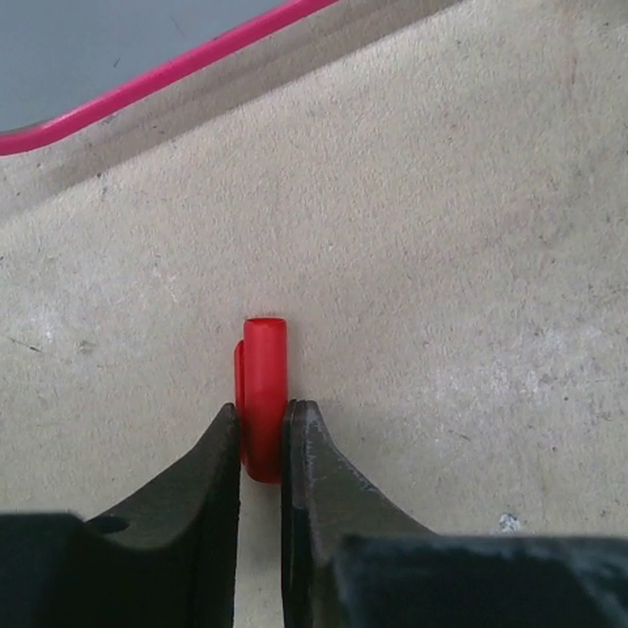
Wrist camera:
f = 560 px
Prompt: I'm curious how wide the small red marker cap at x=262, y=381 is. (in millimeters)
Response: 15 millimeters.

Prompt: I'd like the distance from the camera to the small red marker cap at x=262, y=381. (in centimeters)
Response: 14.1 centimeters.

